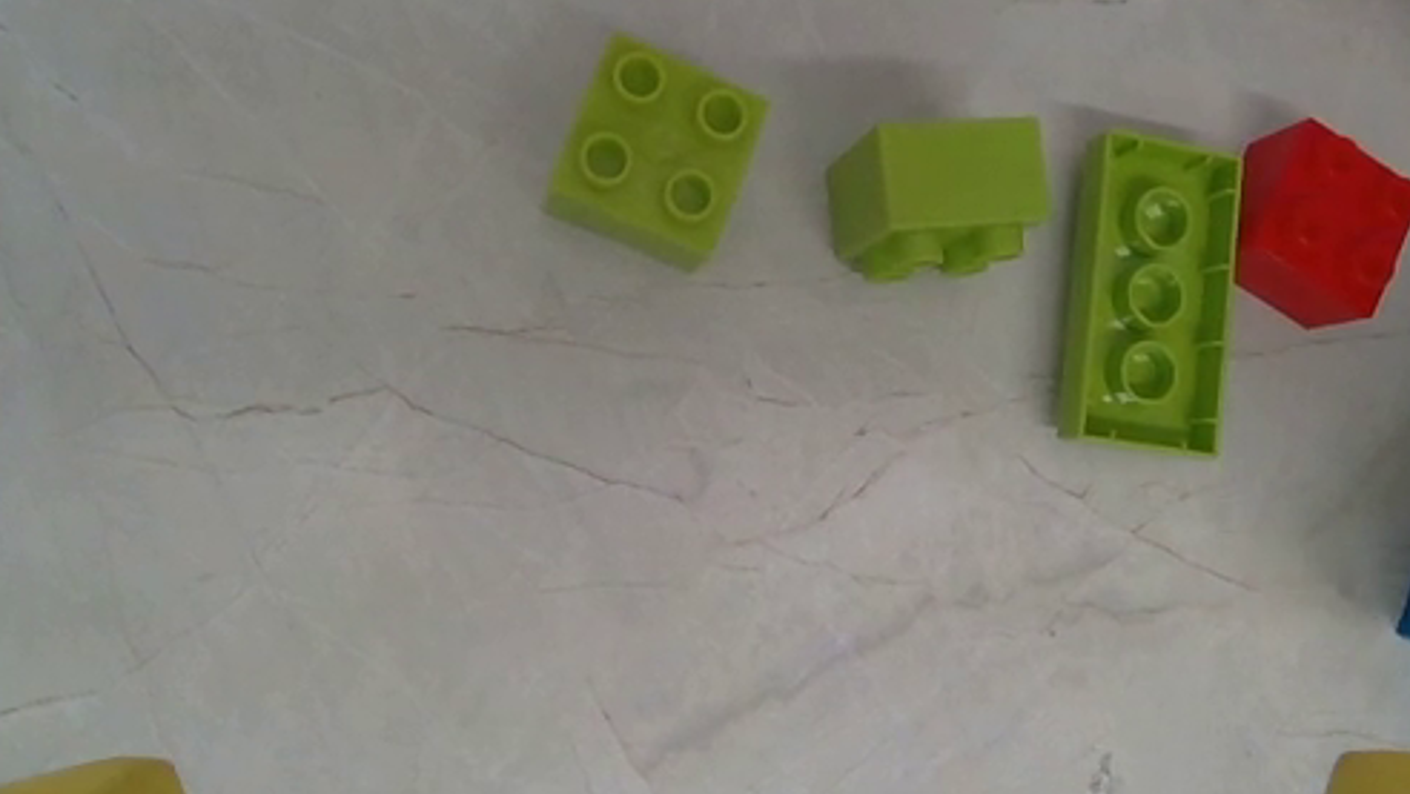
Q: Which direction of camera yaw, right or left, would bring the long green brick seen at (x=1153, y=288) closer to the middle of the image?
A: Right
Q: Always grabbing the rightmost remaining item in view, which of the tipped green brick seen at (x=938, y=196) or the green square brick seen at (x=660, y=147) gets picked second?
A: The green square brick
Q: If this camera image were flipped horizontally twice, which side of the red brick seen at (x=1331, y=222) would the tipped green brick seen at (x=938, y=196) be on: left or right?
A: Left
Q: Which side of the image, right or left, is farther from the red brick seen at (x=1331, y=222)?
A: Left
